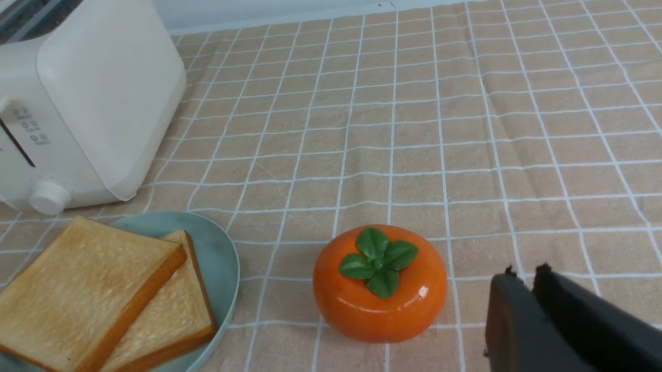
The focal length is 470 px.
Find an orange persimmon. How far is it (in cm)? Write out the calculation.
Pixel: (380, 280)
Opposite edges: (313, 283), (447, 283)
Apparent size = 447 - 313 = 134 px
Physical size ≈ 8.7 cm
Distance = focal length · physical size / apparent size = 470 · 8.7 / 134 = 30.5 cm
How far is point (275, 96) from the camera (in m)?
0.574
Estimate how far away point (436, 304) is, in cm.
29.5
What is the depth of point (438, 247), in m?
0.372
